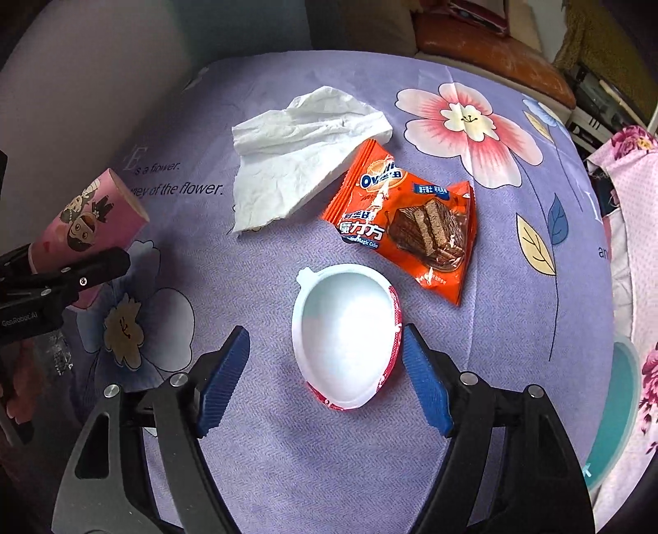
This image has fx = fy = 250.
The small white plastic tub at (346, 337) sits 123 millimeters from the camera.
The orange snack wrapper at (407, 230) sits 124 millimeters from the camera.
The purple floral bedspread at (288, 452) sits 117 millimeters from the camera.
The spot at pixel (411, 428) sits 116 millimeters from the camera.
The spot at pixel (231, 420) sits 128 millimeters from the camera.
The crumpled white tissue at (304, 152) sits 176 millimeters from the camera.
